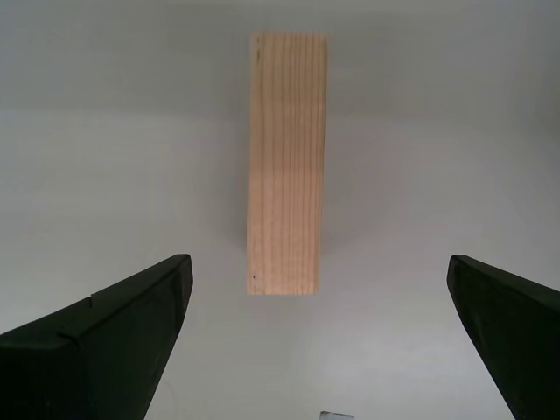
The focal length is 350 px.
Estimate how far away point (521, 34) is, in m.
0.213
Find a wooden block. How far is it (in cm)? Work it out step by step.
Position in the image: (289, 61)
Edges: (283, 294), (289, 34)
Size in the image = √((289 − 283)² + (294 − 34)²) = 260 px
Physical size ≈ 11.9 cm
Depth = focal length × physical size ÷ size in the image = 350 × 11.9 ÷ 260 = 16.0 cm
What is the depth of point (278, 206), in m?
0.161
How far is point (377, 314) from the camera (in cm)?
23.4
